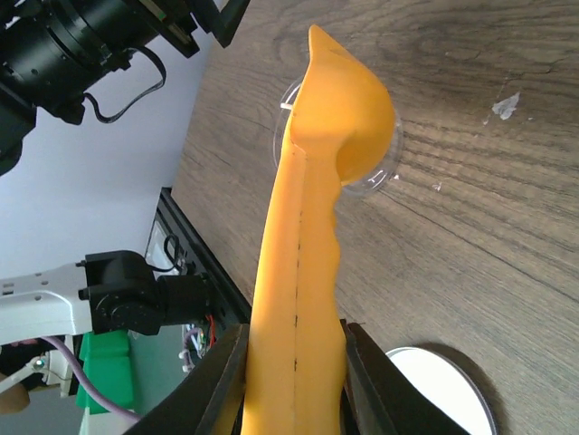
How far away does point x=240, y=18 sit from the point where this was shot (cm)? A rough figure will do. Approx. 29cm.
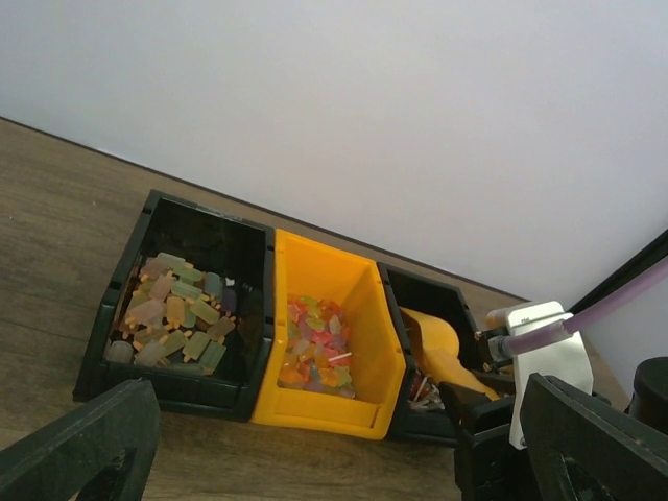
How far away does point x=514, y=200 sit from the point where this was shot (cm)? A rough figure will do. Approx. 65cm.
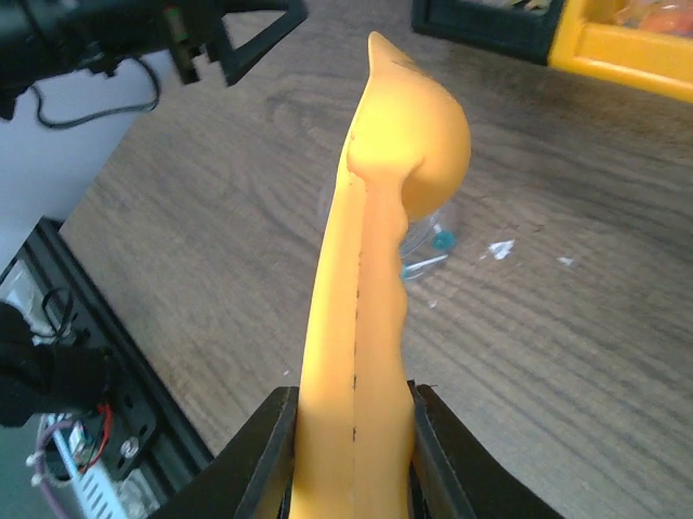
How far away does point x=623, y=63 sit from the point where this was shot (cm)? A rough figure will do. Approx. 25cm.
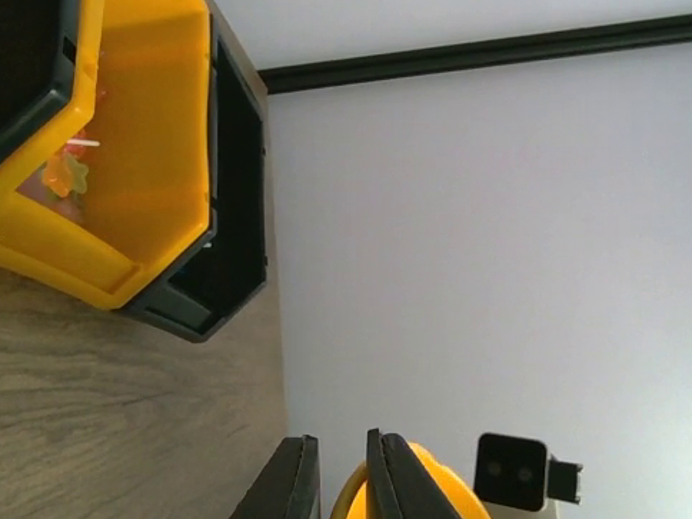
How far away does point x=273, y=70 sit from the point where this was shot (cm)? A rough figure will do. Approx. 85cm.
